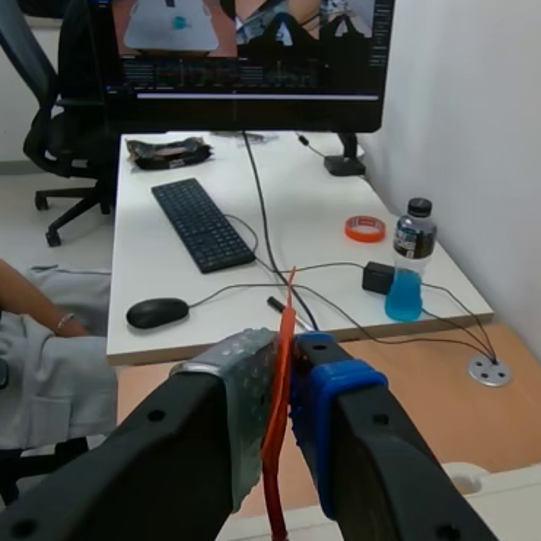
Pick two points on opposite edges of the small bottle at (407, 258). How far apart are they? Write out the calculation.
Physical span ~ 5.9 cm
Edge pixels: (394, 256), (428, 263)
Span in pixels = sqrt((428 - 394)**2 + (263 - 256)**2) = 35 px
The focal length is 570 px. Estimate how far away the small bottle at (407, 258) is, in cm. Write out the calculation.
Distance = focal length * physical span / span in pixels = 570 * 5.9 / 35 = 96.1 cm
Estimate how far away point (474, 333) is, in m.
1.027
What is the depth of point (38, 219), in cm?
248.3
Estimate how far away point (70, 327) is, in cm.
119.9
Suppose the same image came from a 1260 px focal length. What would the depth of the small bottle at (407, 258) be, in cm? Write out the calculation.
Distance = focal length * physical span / span in pixels = 1260 * 5.9 / 35 = 212.4 cm
